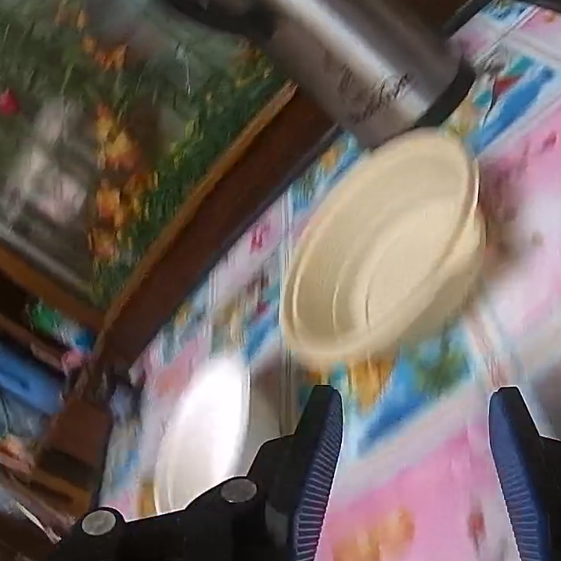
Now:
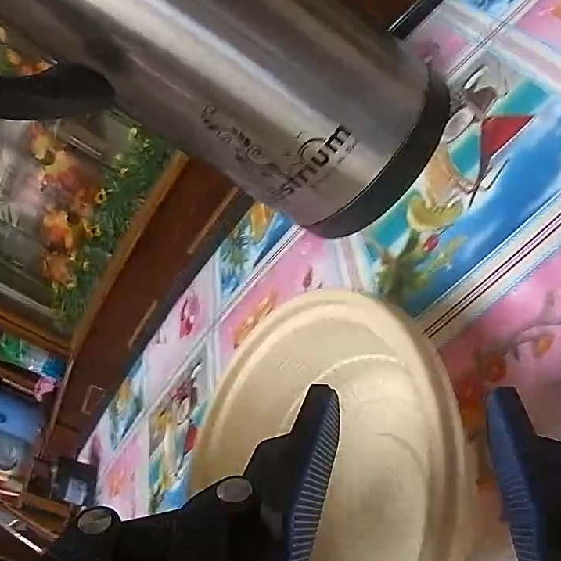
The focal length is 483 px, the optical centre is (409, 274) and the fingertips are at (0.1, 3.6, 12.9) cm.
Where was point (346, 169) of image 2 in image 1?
[407, 103]
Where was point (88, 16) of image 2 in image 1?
out of view
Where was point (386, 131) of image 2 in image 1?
[432, 86]
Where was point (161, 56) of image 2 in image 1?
[300, 21]
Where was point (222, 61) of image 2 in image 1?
[337, 28]
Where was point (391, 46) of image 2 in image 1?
[440, 38]
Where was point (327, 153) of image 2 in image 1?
[396, 90]
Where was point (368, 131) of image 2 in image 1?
[421, 83]
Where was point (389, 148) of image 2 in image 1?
[434, 94]
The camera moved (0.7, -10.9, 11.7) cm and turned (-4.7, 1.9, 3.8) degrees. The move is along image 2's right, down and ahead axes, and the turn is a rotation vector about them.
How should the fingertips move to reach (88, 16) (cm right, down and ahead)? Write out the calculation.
In image 1: out of view, so can't triangulate
Estimated depth ≈ 15.3 cm
Right of the camera ≈ -14.0 cm
Down from the camera ≈ -11.3 cm
Offset = (right, down, depth) - fingertips = (-14.0, -11.3, 15.3) - (0.1, 3.6, 12.9) = (-14.1, -14.9, 2.4) cm
Would the fingertips close on that exact spot? no
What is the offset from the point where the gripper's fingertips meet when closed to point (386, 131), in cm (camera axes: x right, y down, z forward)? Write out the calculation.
In image 1: (432, 86)
Lens distortion: too large to triangulate
Estimated depth ≈ 22.9 cm
Right of the camera ≈ -1.1 cm
Down from the camera ≈ -7.0 cm
Offset = (right, down, depth) - fingertips = (-1.1, -7.0, 22.9) - (0.1, 3.6, 12.9) = (-1.2, -10.6, 10.0) cm
Would the fingertips close on that exact spot? no
